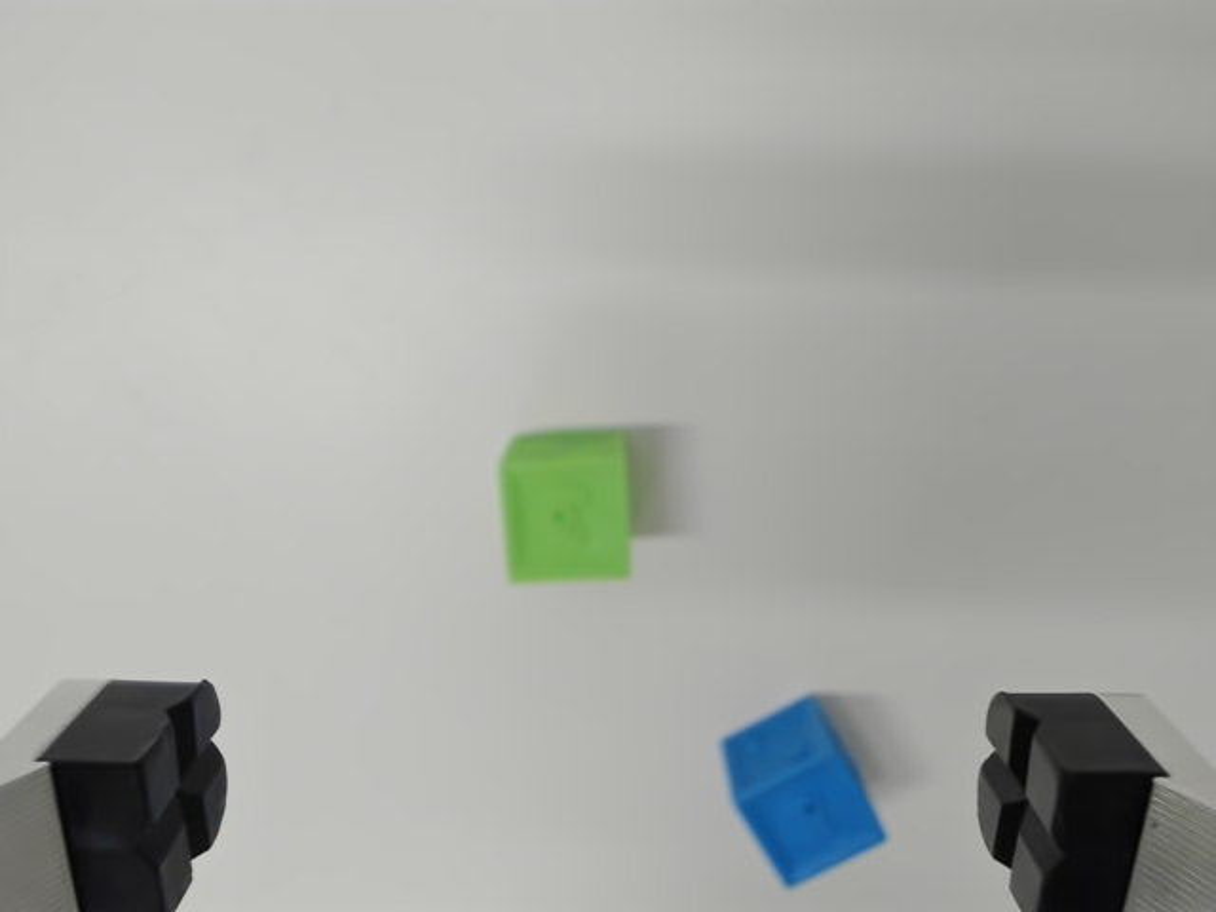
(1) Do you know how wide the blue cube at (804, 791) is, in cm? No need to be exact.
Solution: It measures about 6 centimeters.
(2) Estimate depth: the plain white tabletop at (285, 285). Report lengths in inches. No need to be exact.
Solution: Its depth is about 17 inches.
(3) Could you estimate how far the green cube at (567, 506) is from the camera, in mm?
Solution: I'd estimate 413 millimeters.
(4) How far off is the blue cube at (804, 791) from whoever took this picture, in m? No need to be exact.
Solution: Its depth is about 0.44 meters.
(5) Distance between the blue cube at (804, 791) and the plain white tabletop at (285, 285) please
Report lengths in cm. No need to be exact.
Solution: It's about 33 centimeters.
